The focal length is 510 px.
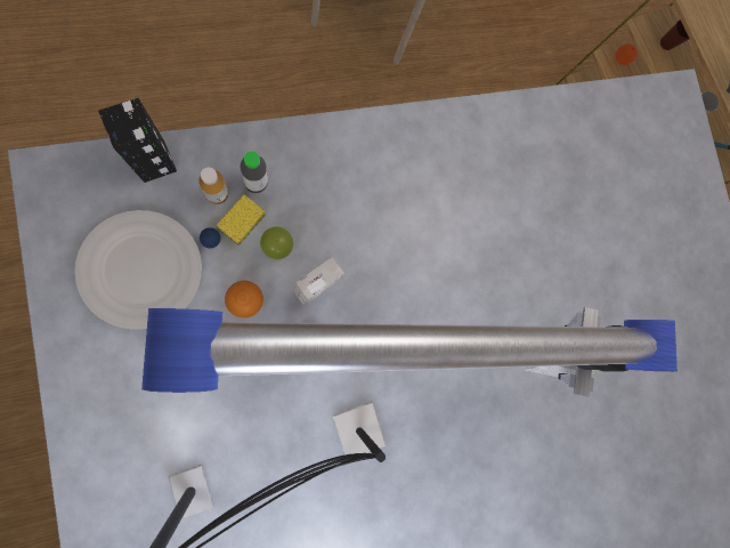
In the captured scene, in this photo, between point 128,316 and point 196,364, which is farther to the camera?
point 128,316

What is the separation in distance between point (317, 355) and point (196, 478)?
74.3cm

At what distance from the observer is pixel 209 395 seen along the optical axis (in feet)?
3.432

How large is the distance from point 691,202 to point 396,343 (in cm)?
117.6

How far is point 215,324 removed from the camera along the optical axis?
38.6 centimetres

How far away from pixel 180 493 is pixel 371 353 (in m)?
0.765

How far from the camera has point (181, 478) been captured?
1005 millimetres

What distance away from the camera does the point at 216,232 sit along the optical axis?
1054 mm

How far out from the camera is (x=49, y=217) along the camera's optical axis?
3.409 feet

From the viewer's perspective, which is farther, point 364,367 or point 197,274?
point 197,274

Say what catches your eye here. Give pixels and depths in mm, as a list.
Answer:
- plate (137, 267): 1050 mm
- bottle (213, 185): 993 mm
- box (317, 281): 916 mm
- ball (210, 238): 1043 mm

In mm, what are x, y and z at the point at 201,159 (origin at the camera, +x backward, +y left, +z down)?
(-1102, 353, -247)

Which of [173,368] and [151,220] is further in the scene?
[151,220]

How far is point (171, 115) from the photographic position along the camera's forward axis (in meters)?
2.020

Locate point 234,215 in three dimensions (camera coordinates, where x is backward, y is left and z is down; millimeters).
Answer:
(-1067, 273, -123)

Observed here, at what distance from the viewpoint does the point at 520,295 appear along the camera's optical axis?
1180mm

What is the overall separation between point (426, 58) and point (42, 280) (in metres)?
1.782

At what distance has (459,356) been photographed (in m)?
0.476
